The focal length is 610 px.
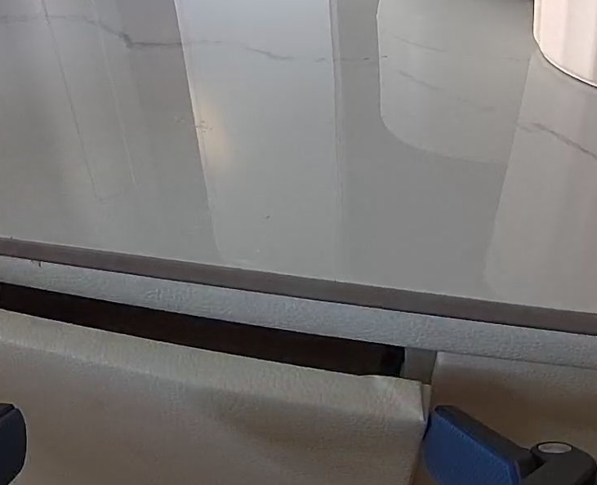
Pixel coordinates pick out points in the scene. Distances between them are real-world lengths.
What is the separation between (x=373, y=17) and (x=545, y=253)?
152mm

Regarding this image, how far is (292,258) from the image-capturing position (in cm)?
13.0

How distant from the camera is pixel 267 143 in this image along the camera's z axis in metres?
0.17

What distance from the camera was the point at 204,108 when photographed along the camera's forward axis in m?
0.18

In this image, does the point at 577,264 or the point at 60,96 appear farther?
the point at 60,96

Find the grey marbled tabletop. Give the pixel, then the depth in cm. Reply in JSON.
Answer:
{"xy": [215, 82], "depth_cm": 19.8}

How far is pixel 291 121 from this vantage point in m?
0.17

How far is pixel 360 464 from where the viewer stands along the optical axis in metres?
0.13

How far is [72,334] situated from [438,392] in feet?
0.28

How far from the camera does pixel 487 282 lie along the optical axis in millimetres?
123

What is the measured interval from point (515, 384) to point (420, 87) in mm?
105

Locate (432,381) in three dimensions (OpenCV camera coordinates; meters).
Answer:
(0.030, 0.030, 0.129)

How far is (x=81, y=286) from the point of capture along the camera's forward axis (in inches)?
5.33

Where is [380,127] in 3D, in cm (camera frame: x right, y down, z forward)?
(2.4, -3.3, 17.2)

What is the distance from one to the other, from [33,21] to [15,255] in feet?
0.62

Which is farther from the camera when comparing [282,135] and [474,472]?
[282,135]

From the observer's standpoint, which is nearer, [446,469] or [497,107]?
[446,469]

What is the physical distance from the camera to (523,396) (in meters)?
0.13
